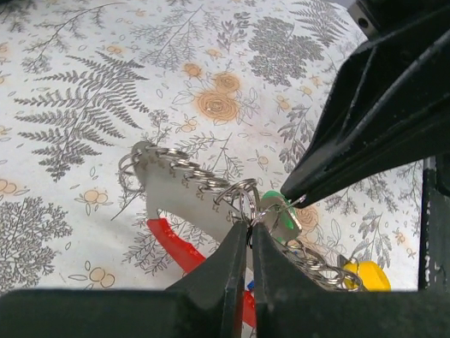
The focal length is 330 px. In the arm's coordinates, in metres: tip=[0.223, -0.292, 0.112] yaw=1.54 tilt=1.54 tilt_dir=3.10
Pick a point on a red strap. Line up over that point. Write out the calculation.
Red strap: pixel (180, 250)
Where the gripper would land: (207, 301)
Gap right in the picture ≈ -0.024 m
Gap up in the picture ≈ 0.019 m
Picture right, in the arm's axes = (cos(yaw), sin(yaw)) = (cos(1.54), sin(1.54)) = (0.031, 1.000)
Picture up, in the arm's axes = (-sin(yaw), cos(yaw)) = (-1.000, 0.031)
Move = gap right · picture right + gap up · picture up = -0.024 · (0.031, 1.000) + 0.019 · (-1.000, 0.031) = (-0.020, -0.023) m
Goal = tip + move = (0.223, -0.292) + (-0.020, -0.023) = (0.203, -0.315) m
Length of the move = √((-0.020)² + (-0.023)²) = 0.030 m
Lined up before moving (within 0.02 m)? 0.030 ≥ 0.02, so no
